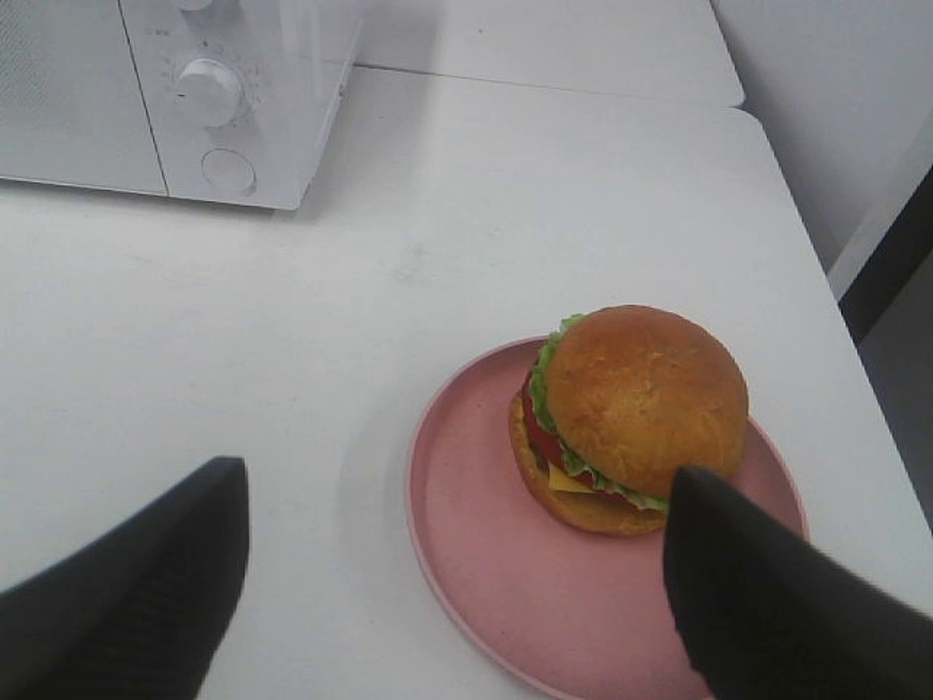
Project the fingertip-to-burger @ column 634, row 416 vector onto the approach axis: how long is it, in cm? 18.7cm
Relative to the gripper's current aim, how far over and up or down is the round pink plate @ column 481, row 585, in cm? 1.1cm right; 17.0cm down
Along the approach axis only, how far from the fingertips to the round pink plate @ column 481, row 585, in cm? 18.1cm
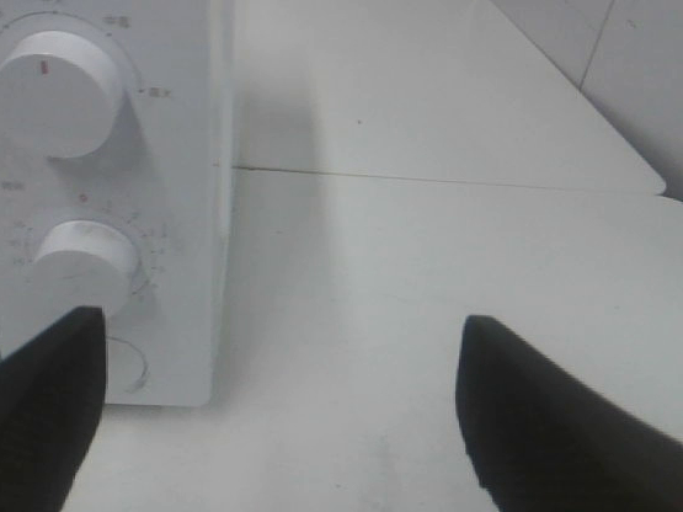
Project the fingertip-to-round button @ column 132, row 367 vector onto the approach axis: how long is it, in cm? 13.0cm
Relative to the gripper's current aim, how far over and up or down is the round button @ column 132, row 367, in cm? 6.7cm left; 9.8cm down
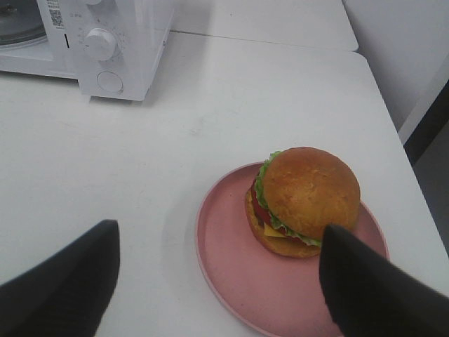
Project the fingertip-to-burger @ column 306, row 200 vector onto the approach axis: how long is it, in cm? 18.7cm
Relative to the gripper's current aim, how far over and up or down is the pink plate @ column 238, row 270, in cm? 1.8cm right; 16.6cm down
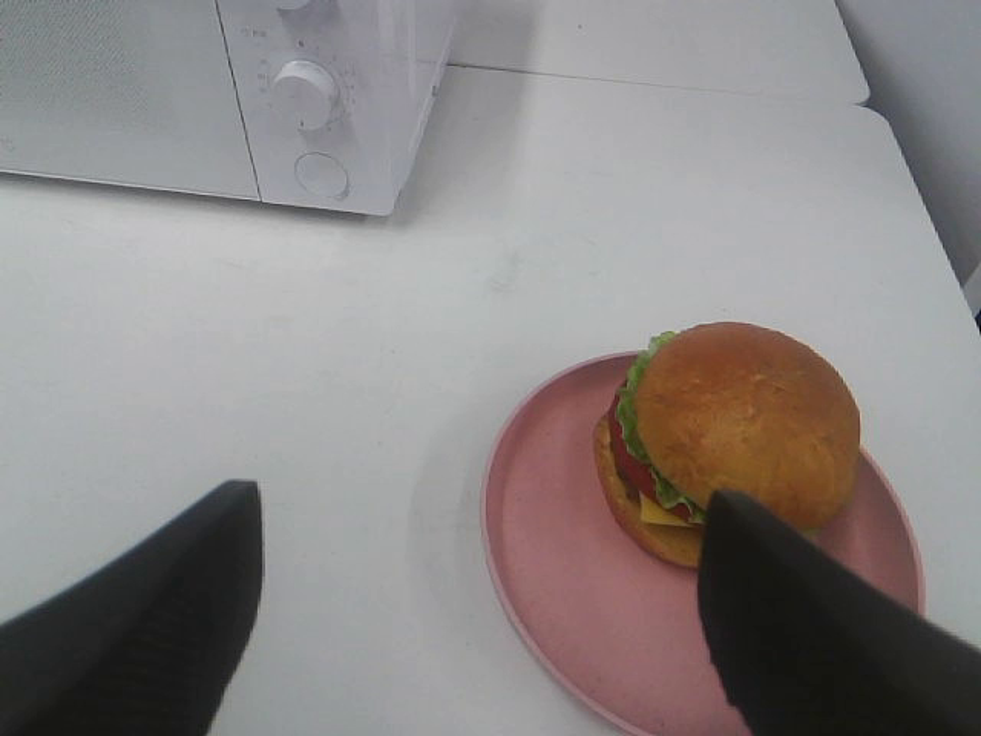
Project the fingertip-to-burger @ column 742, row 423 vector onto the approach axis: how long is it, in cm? 17.6cm
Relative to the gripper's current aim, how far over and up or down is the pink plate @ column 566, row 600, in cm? 3.8cm right; 16.4cm down
